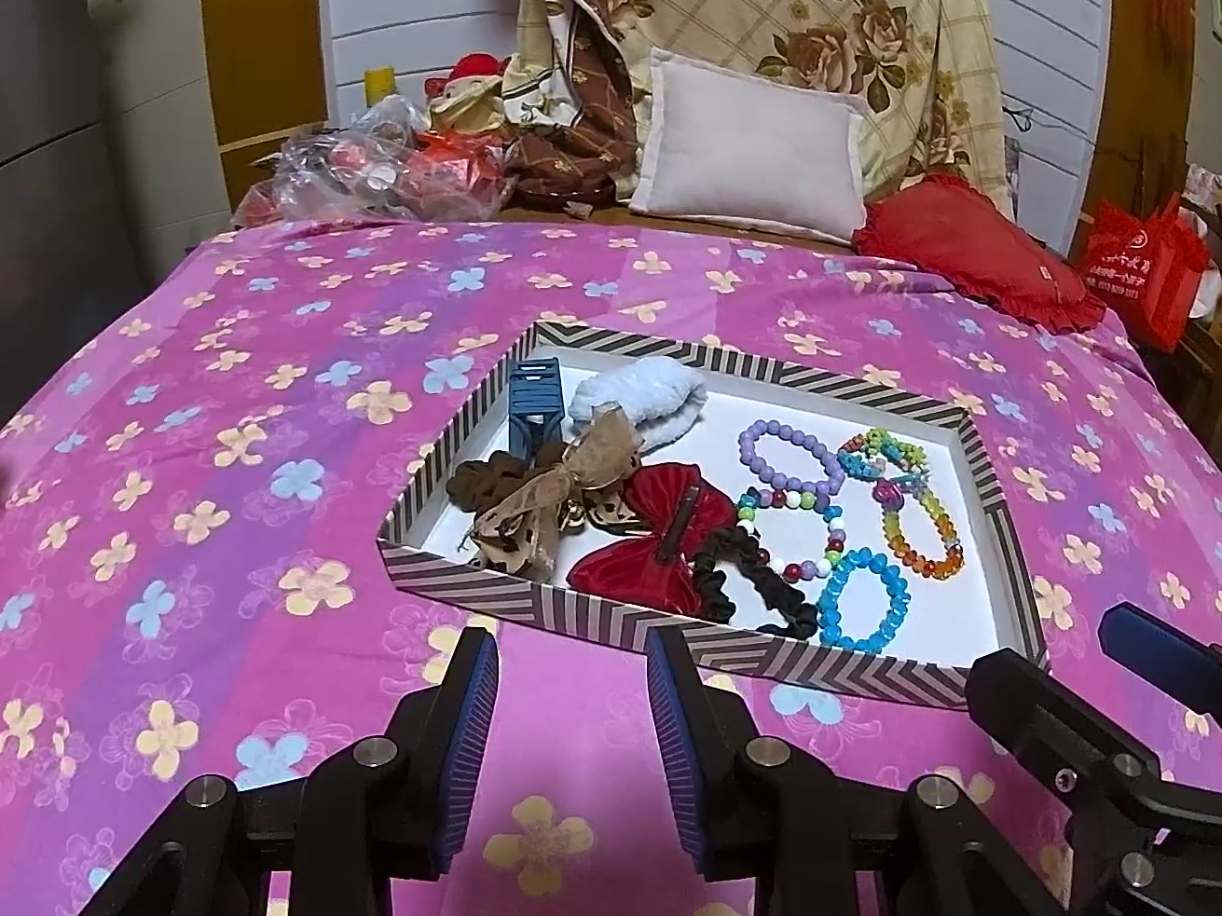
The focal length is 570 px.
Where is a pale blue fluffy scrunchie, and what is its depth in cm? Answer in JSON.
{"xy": [659, 393], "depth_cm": 34.4}
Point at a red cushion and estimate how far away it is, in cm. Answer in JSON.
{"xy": [939, 225], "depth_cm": 67.5}
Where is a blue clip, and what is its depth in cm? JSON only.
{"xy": [535, 393], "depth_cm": 31.7}
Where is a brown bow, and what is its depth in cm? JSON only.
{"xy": [602, 457], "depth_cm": 29.1}
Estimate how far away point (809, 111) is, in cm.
81.6
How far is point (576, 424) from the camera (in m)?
0.351
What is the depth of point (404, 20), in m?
0.850
